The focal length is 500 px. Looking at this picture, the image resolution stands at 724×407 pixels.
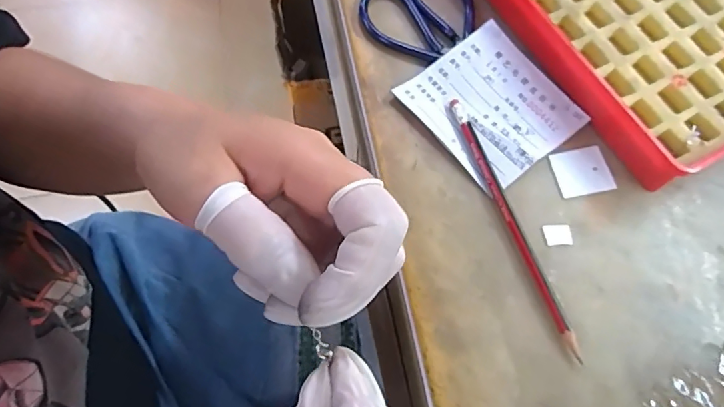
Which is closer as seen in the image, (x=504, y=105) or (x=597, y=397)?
(x=597, y=397)

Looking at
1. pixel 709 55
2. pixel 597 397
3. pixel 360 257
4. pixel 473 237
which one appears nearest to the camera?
pixel 360 257

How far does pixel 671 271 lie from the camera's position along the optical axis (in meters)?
0.286

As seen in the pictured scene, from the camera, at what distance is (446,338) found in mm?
266

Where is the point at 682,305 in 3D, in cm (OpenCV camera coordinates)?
(18.0, 5.7, 27.9)

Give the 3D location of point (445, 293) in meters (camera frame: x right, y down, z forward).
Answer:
(0.047, 0.050, 0.276)

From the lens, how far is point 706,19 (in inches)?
13.18

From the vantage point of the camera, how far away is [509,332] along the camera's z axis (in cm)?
26.8

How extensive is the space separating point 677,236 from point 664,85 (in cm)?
9.6

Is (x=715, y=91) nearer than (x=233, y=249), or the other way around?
(x=233, y=249)

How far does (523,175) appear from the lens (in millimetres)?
307

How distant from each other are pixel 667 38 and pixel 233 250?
320mm

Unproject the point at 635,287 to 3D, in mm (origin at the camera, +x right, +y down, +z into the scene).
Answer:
(155, 48, 281)

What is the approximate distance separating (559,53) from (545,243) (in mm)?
123

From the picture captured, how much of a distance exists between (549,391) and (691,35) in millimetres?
253

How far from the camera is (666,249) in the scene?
0.291m

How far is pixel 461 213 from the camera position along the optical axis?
0.978 feet

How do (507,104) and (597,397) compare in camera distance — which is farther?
(507,104)

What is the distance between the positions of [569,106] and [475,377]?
183 mm

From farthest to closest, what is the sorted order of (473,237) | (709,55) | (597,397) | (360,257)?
(709,55)
(473,237)
(597,397)
(360,257)

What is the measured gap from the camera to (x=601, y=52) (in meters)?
0.320

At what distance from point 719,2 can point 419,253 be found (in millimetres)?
278

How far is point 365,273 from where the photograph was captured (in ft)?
0.493
